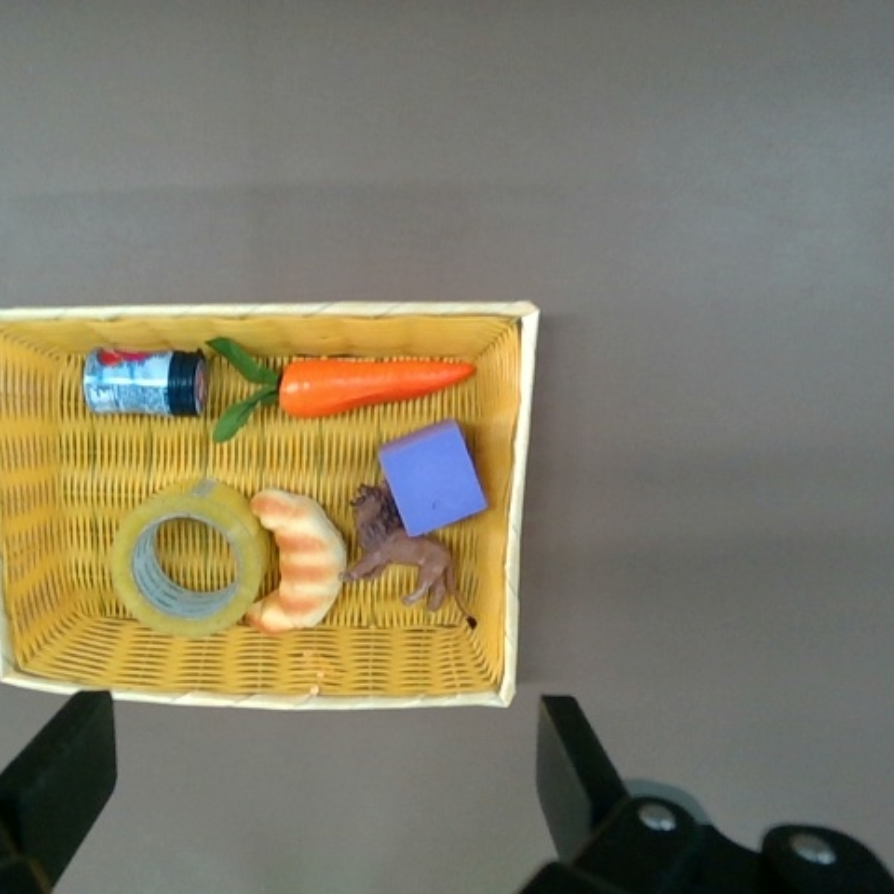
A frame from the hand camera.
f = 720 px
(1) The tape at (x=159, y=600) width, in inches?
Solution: 4.6 in
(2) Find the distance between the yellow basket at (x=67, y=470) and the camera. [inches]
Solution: 22.4 in
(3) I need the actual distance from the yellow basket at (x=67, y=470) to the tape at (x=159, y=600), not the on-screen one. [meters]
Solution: 0.129 m
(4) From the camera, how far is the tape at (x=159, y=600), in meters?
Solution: 0.545 m
